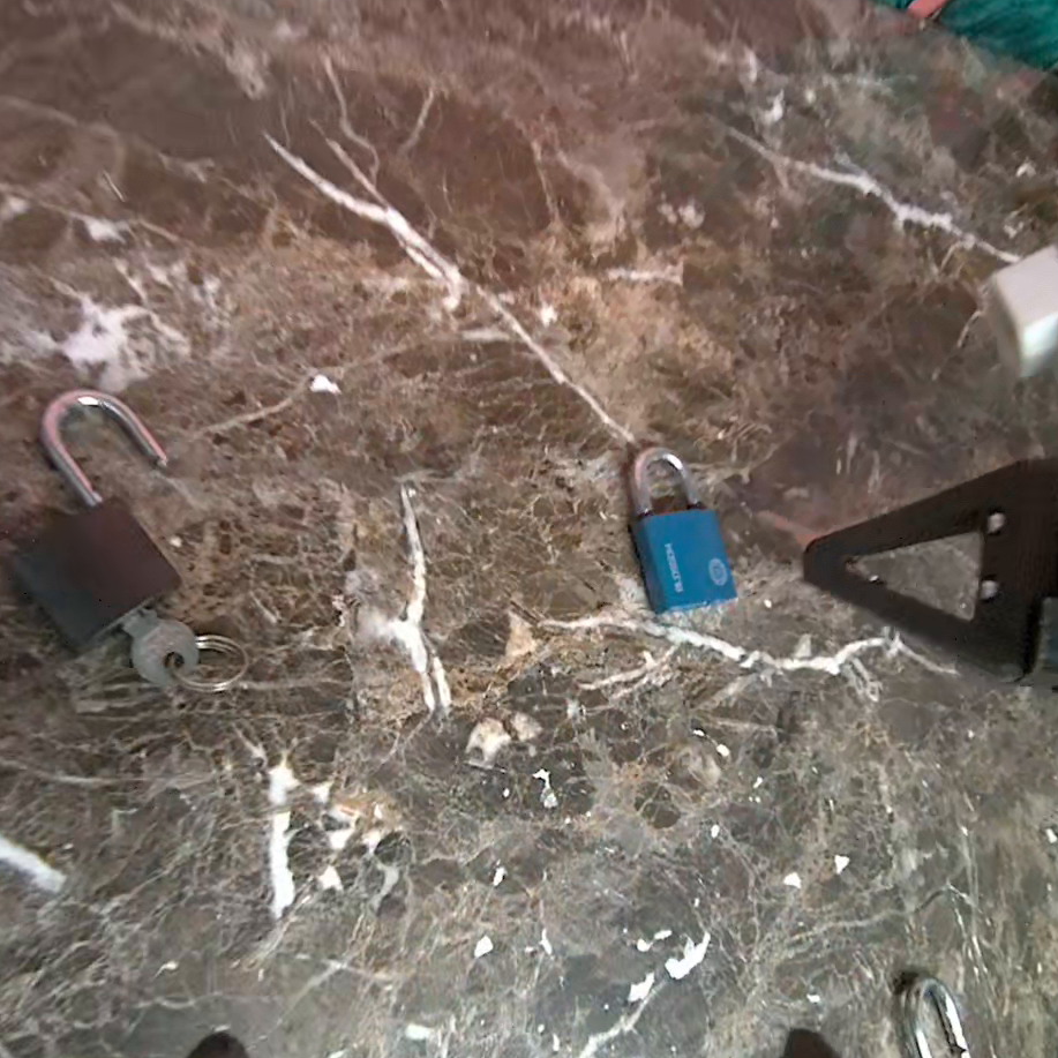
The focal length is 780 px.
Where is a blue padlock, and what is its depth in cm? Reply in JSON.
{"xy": [677, 541], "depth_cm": 29.4}
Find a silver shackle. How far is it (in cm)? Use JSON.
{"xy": [69, 402], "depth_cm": 21.4}
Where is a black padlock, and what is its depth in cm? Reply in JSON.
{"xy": [92, 570], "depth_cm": 20.3}
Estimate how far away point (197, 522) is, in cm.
22.8
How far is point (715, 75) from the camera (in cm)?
39.7
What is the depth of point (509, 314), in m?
0.300
